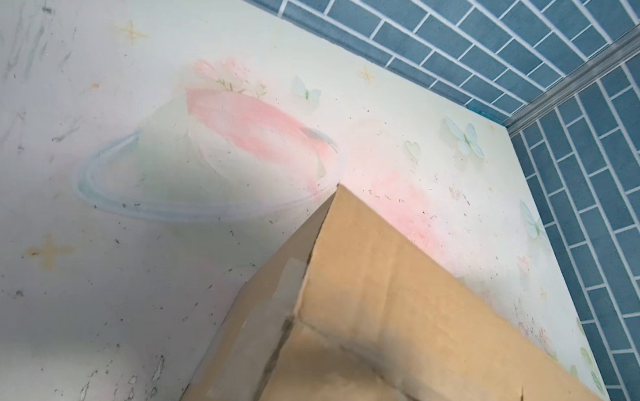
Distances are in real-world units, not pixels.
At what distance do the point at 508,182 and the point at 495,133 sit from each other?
0.425 feet

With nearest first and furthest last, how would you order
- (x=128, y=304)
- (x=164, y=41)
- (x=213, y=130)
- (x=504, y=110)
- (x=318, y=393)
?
(x=318, y=393), (x=128, y=304), (x=213, y=130), (x=164, y=41), (x=504, y=110)

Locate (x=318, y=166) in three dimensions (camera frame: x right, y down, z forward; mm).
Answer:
(-2, -35, 379)

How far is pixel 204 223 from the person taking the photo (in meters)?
0.274

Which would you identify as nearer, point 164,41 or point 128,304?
point 128,304

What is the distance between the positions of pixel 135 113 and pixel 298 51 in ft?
0.803

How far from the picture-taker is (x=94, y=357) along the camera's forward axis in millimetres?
194

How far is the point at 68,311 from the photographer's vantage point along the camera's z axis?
200 mm

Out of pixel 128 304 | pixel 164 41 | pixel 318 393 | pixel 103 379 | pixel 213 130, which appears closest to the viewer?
pixel 318 393

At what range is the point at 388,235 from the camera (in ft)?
0.493

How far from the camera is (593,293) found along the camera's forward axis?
61.0cm

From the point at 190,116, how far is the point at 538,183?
2.653ft

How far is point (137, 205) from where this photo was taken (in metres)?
0.254

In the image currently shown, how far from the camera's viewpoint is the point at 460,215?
49.6 cm

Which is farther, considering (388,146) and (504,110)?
(504,110)

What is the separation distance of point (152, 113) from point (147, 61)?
2.30 inches

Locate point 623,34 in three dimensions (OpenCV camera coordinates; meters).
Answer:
(0.608, -0.304, 0.638)

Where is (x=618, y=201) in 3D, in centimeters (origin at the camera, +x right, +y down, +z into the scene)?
(62.5, 0.4, 61.1)

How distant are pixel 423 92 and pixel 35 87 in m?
0.561

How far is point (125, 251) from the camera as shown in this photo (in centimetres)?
23.4

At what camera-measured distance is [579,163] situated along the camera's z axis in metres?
0.683

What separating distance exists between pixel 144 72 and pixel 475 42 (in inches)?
22.19

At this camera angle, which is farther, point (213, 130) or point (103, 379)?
point (213, 130)
